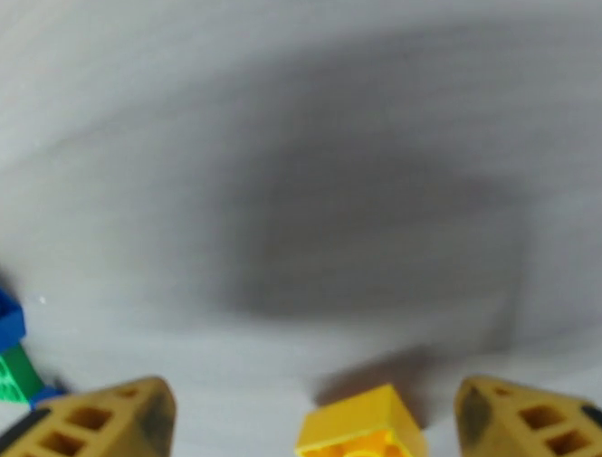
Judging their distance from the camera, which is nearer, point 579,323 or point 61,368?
point 579,323

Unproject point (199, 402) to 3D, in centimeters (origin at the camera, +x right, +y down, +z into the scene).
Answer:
(-4.0, 6.7, 13.1)

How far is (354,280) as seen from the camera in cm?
10.4

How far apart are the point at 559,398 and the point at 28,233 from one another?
199 millimetres

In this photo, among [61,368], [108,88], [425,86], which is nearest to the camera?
[425,86]

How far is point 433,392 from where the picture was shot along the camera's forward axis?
0.353 ft

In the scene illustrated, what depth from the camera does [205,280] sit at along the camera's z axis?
115 millimetres

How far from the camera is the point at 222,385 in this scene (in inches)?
4.95

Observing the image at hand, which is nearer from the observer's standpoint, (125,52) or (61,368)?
(125,52)

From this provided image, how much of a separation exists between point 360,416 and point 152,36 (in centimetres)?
13.0

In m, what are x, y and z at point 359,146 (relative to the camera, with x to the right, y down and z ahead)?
(0.015, -0.021, 0.095)

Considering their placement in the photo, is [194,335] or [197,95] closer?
[197,95]

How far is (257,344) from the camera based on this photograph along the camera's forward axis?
0.384ft

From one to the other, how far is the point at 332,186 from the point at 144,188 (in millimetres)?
60

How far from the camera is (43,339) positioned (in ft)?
0.497

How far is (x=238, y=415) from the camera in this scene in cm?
12.8

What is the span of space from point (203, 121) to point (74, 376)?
144 millimetres

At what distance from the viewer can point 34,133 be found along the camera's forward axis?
0.121m

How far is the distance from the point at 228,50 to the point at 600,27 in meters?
0.111

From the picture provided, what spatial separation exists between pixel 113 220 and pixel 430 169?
102mm

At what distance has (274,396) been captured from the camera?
0.122m

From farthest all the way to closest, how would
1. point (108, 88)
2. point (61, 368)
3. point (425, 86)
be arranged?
point (61, 368) → point (108, 88) → point (425, 86)

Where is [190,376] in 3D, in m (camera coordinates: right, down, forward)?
(-0.041, 0.055, 0.128)
